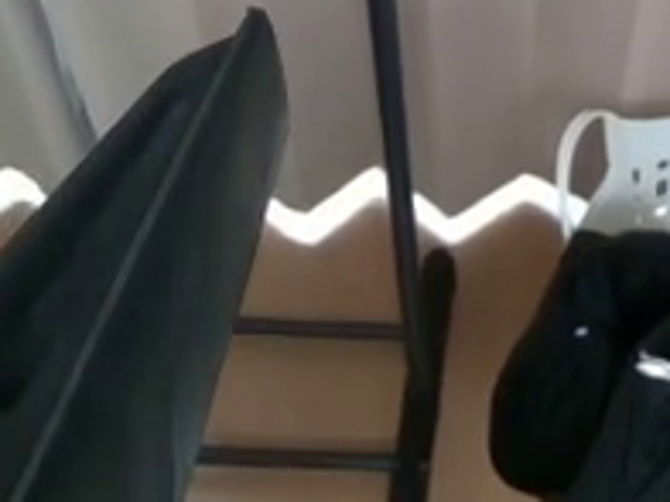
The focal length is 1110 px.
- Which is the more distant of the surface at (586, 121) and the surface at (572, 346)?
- the surface at (586, 121)
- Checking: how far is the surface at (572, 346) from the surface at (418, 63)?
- 1.4 feet
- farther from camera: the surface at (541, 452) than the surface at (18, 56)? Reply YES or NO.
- NO
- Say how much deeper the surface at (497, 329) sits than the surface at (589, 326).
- 1.4 feet
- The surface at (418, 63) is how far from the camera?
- 4.0 feet
